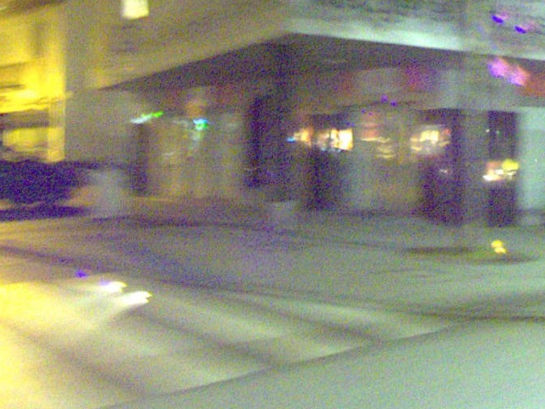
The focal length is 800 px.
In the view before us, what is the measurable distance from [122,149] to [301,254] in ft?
61.9

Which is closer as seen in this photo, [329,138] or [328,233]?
[328,233]

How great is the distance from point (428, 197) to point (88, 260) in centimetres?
767

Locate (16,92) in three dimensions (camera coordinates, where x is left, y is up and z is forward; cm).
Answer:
(907, 384, 2850)

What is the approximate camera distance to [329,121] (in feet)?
56.1

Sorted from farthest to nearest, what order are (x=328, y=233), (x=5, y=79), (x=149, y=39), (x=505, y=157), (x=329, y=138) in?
(x=5, y=79) → (x=149, y=39) → (x=329, y=138) → (x=505, y=157) → (x=328, y=233)

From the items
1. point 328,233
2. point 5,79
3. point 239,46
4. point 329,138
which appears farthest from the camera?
point 5,79

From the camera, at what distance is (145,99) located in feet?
74.0

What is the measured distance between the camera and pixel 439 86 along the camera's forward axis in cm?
1517

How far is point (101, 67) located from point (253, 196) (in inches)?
234

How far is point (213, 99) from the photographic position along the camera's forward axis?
66.8 feet

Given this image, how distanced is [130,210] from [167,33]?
12.3ft

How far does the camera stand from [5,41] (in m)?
29.3

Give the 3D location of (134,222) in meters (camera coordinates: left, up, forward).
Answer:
(2.53, -0.32, 14.82)

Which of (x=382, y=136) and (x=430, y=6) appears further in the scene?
(x=382, y=136)

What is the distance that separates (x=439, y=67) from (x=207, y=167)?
302 inches

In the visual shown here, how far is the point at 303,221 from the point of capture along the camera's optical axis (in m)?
14.7

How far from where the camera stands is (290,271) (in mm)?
8866

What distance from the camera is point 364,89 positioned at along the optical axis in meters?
16.6

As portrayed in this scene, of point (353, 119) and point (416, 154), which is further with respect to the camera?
point (353, 119)

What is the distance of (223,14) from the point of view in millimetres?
14602

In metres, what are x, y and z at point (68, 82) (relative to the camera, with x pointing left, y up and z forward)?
(6.78, 3.89, 26.55)

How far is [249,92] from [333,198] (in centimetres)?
370
